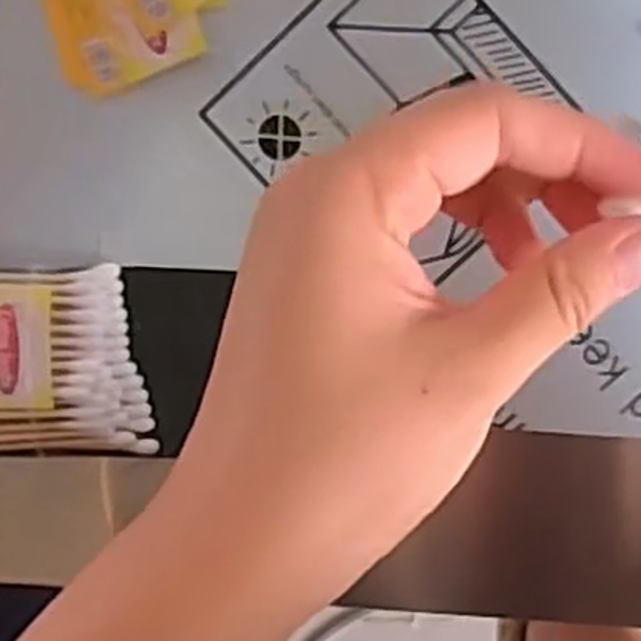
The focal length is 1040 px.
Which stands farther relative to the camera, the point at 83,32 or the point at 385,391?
the point at 83,32

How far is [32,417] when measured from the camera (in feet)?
1.130

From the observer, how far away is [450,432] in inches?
8.57

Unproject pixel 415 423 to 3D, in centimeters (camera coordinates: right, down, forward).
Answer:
(2.0, 2.1, 21.2)

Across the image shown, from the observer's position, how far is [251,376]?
0.741 ft

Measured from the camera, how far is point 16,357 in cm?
34.2

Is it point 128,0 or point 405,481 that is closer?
point 405,481

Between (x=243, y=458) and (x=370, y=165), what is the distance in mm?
67

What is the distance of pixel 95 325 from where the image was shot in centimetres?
34.2

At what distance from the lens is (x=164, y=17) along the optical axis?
0.337 meters

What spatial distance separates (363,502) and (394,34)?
0.564ft

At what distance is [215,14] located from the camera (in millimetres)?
337

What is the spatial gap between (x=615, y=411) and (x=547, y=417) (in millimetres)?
22

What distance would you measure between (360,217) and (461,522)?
0.432 m

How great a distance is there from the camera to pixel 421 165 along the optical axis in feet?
0.722

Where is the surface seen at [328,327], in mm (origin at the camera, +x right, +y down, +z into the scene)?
(2, 1, 214)

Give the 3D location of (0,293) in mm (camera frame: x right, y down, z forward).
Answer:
(-99, -8, 341)

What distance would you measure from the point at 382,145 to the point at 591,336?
0.135 meters

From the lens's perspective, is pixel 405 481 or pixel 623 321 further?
pixel 623 321

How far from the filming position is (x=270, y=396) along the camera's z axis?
221mm

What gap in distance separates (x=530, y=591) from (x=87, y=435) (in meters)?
0.351
